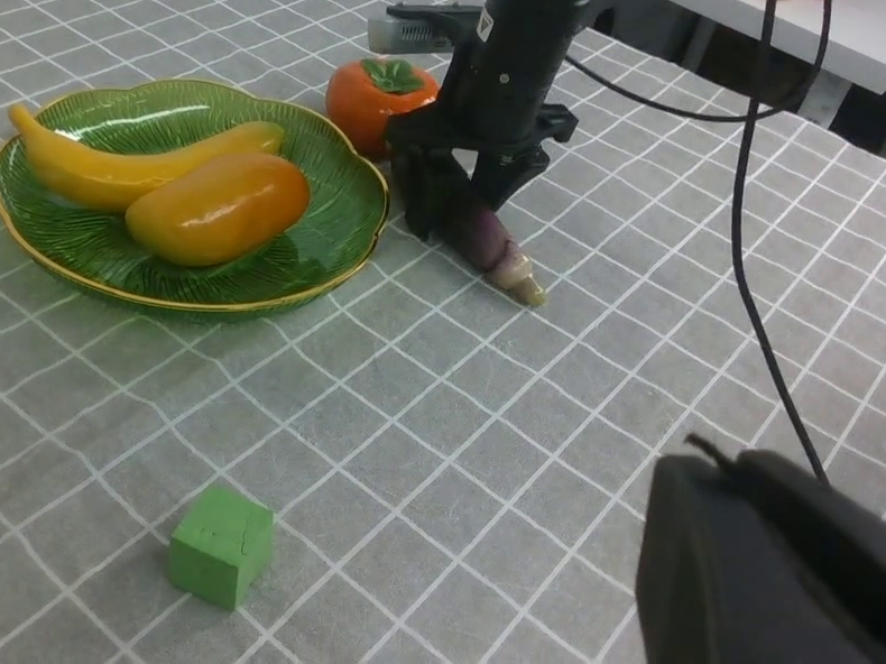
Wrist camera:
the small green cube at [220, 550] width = 1.8 in
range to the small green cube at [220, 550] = 17.9 in
